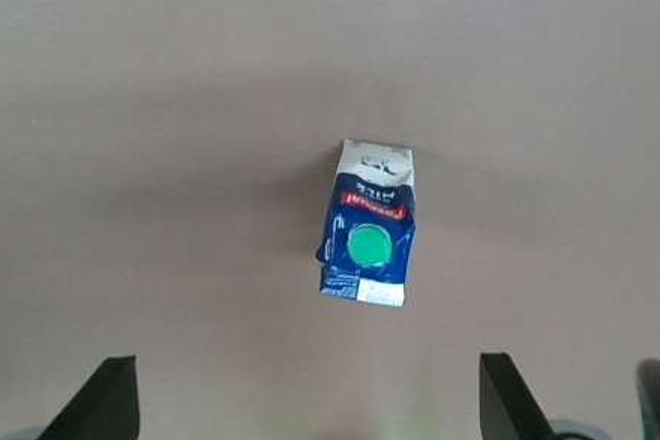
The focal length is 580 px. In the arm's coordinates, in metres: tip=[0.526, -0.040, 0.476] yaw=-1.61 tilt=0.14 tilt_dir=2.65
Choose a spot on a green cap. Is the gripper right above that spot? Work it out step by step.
Green cap: pixel (368, 241)
Going straight down, the gripper lands at: (360, 100)
Error right in the picture ≈ 0.012 m
Error up in the picture ≈ -0.081 m
Picture right, in the arm's axes = (cos(yaw), sin(yaw)) = (cos(-1.61), sin(-1.61)) = (-0.039, -0.999)
Picture up, in the arm's axes = (-sin(yaw), cos(yaw)) = (0.999, -0.039)
Move = error right × picture right + error up × picture up = 0.012 × (-0.039, -0.999) + (-0.081) × (0.999, -0.039) = (-0.081, -0.009) m
Target = tip + move = (0.526, -0.040) + (-0.081, -0.009) = (0.445, -0.049) m
Length of the move = √((-0.081)² + (-0.009)²) = 0.081 m
Lined up (within 0.02 m)? 0.081 ≥ 0.02, so no
